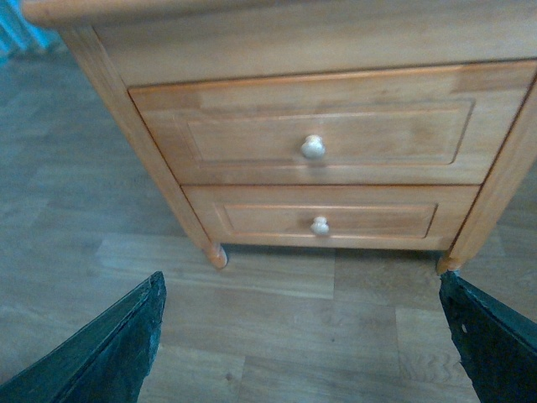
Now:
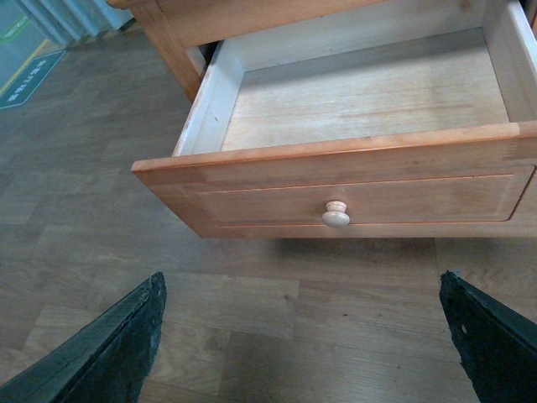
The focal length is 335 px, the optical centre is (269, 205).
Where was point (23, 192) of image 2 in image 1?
out of view
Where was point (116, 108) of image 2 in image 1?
[55, 129]
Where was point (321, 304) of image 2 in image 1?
[268, 389]
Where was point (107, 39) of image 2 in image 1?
[59, 52]
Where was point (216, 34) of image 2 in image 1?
[167, 75]
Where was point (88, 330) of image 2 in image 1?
on the gripper
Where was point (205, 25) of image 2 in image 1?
[155, 64]
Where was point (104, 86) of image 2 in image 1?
[46, 103]
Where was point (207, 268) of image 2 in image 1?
hidden
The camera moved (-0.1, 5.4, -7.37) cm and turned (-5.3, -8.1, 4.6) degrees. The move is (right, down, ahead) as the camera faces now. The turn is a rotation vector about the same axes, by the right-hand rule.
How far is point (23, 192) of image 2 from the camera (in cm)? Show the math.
In image 1: out of view, so can't triangulate
Depth: about 111.5 cm
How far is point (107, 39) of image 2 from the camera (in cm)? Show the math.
In image 1: (59, 52)
Lens distortion: small
Corrected for the turn = (59, 52) rotated by (5.3, 8.1, -4.6) degrees = (101, 42)
Shift in x = 101 - 107 = -6 px, too small to triangulate
Depth: about 158.1 cm
